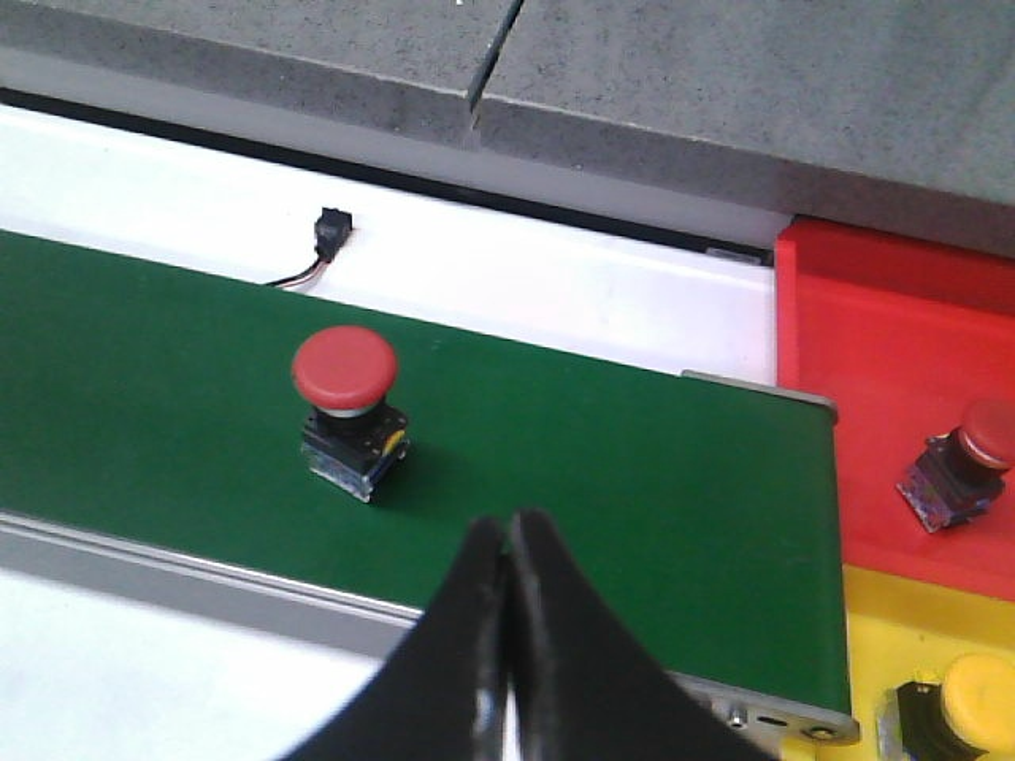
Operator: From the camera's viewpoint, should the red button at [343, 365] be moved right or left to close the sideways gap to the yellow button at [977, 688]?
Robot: right
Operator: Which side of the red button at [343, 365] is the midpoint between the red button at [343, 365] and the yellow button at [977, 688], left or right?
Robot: right
